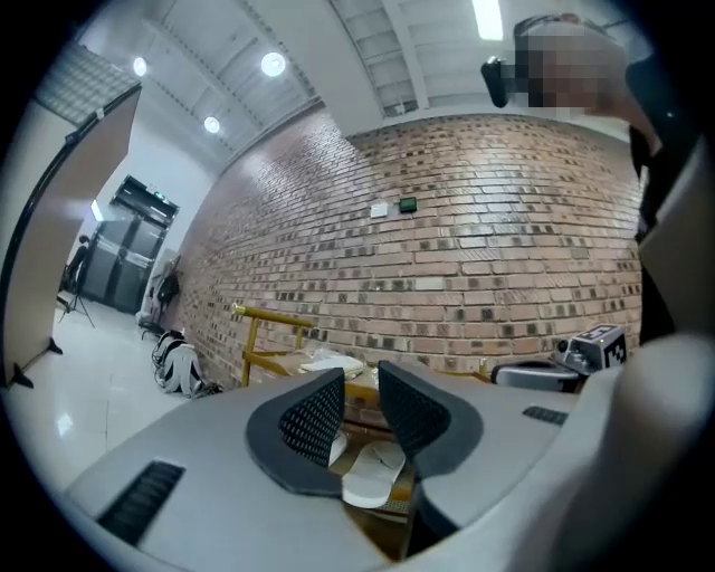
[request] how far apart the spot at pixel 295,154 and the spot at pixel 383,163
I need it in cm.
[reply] About 138.4cm.
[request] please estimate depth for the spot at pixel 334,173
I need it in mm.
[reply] Maybe 1172mm.
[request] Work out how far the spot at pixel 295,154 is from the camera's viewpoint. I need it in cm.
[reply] It's 168.7cm away.
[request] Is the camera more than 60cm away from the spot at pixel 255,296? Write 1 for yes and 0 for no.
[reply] 1
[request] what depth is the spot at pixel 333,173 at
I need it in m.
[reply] 1.176m or so.
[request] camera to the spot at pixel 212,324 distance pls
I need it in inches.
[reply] Roughly 47.1in.
